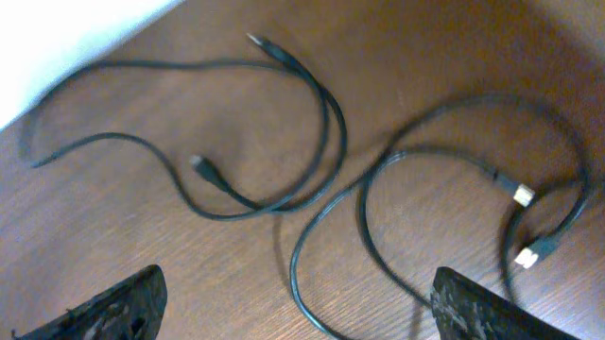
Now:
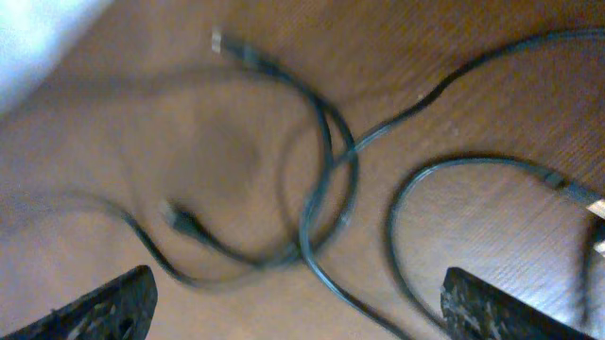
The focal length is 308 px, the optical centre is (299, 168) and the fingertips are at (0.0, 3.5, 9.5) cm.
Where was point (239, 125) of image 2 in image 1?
[259, 105]
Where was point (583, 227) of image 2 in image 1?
[507, 210]
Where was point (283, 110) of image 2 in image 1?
[294, 96]
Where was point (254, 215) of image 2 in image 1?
[262, 172]
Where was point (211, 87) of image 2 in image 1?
[241, 75]
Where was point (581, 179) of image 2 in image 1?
[510, 171]
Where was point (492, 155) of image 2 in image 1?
[448, 149]
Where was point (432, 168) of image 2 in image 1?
[402, 153]
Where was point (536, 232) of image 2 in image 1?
[474, 211]
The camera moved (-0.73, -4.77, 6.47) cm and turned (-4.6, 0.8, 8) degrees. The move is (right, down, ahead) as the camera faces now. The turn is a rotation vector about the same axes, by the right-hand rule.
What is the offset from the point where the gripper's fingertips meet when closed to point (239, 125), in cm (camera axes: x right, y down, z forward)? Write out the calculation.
In image 1: (259, 105)
Lens distortion: small
Corrected for the turn = (259, 105) rotated by (4.6, -0.8, -8) degrees = (244, 85)
Parallax in y = 85 − 125 = -40 px
Pixels from centre = 85 − 168 = -83 px
Depth = (focal length × move down − pixels from centre × move ahead) / parallax = (308 × (-4.77) − (-83) × 6.47) / (-40) = (-1469.16 − (-537.01)) / (-40) = -932.15 / (-40) = 23.3 cm
Right of the camera = (x − centre x) × depth / focal length = (239 − 299) × 23.3 / 308 = -4.5 cm
Down from the camera = (y − centre y) × depth / focal length = (125 − 168) × 23.3 / 308 = -3.3 cm
From the fingertips = (right, down, depth) − fingertips = (-4.5, -3.3, 23.3) − (0.0, 3.5, 9.5) = (-4.5, -6.8, 13.8) cm
Between the fingers? no
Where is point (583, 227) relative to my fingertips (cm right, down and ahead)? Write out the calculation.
In image 1: (507, 210)
Lens distortion: small
Corrected for the turn = (507, 210) rotated by (4.6, -0.8, -8) degrees = (502, 156)
Parallax in x = 502 − 583 = -81 px
Pixels from centre = 502 − 299 = 203 px
Depth = (focal length × move right − pixels from centre × move ahead) / parallax = (308 × (-0.73) − 203 × 6.47) / (-81) = (-224.84 − 1313.41) / (-81) = -1538.25 / (-81) = 19.0 cm
Right of the camera ≈ 17.8 cm
Down from the camera ≈ 3.6 cm
From the fingertips = (right, down, depth) − fingertips = (17.8, 3.6, 19.0) − (0.0, 3.5, 9.5) = (17.8, 0.1, 9.5) cm
Between the fingers? no
